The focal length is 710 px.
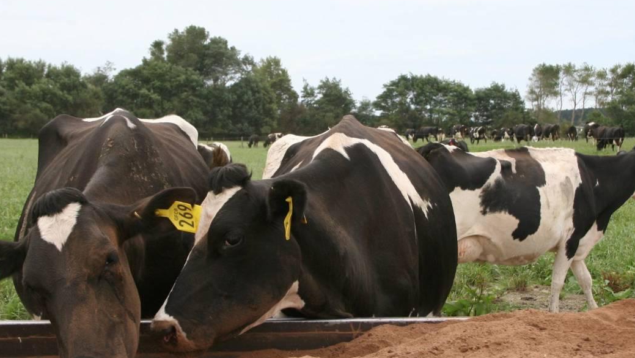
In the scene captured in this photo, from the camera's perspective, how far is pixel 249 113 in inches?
2761

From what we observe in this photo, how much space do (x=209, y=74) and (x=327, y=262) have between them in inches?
3019

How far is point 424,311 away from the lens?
4.94m

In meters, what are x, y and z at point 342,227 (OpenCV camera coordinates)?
(0.14, 0.27, 4.05)

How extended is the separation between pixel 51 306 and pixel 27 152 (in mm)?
35967

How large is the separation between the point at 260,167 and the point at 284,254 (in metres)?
22.9

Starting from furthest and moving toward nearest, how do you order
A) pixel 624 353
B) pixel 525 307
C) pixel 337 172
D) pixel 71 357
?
pixel 525 307 → pixel 337 172 → pixel 71 357 → pixel 624 353

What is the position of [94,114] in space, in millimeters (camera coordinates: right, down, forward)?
(-21788, -6344, 70497)

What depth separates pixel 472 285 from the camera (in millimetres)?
7924

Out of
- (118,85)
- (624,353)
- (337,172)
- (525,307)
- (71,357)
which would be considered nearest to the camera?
(624,353)

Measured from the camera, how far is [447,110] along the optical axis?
69911 millimetres

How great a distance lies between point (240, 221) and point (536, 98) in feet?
259

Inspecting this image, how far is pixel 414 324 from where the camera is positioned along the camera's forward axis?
3148 mm

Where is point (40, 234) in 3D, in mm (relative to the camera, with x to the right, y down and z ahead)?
(-1257, 252, 3295)

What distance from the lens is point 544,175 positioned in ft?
25.0

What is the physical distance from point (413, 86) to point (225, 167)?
69738 mm

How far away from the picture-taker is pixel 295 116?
77411 mm

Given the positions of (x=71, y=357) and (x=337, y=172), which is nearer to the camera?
(x=71, y=357)

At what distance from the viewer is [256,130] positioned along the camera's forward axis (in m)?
71.2

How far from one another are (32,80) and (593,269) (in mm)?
70573

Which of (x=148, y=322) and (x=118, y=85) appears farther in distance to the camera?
(x=118, y=85)

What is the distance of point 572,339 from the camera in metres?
2.64
